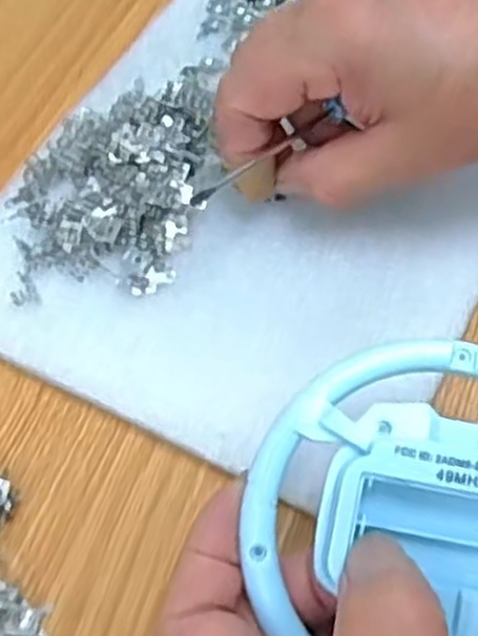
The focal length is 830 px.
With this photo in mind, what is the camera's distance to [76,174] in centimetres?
33.4

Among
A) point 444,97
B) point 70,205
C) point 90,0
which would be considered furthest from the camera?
point 90,0

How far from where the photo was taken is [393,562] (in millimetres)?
195

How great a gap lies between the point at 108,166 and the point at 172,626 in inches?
7.24

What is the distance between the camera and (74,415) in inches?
11.73

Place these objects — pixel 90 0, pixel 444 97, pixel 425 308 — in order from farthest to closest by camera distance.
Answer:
pixel 90 0 → pixel 425 308 → pixel 444 97

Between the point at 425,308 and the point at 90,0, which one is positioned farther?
the point at 90,0

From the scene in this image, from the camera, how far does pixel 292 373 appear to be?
28.5 centimetres

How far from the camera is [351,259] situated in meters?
0.304

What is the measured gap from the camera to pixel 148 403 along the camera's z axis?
11.36 inches

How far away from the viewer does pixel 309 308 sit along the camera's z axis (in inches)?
11.62

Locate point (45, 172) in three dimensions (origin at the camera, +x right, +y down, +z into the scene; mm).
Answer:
(-75, -58, 340)

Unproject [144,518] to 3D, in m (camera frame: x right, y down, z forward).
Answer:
(-0.030, 0.065, 0.278)

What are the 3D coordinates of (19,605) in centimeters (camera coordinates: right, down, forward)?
(-6.5, 8.6, 26.3)

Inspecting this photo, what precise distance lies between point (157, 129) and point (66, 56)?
9.6 centimetres

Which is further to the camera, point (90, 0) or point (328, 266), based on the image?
point (90, 0)

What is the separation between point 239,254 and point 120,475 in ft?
0.294

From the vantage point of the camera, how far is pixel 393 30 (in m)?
0.256

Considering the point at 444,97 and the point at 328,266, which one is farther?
the point at 328,266

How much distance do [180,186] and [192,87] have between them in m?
0.059

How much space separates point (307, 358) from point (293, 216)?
0.191 feet

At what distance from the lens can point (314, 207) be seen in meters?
0.310

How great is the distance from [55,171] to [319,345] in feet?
0.429
